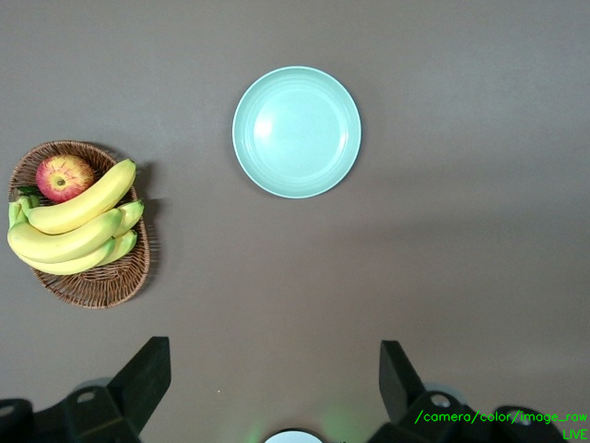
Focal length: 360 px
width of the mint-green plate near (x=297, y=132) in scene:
7.9 inches
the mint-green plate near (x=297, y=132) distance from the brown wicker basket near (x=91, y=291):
17.3 inches
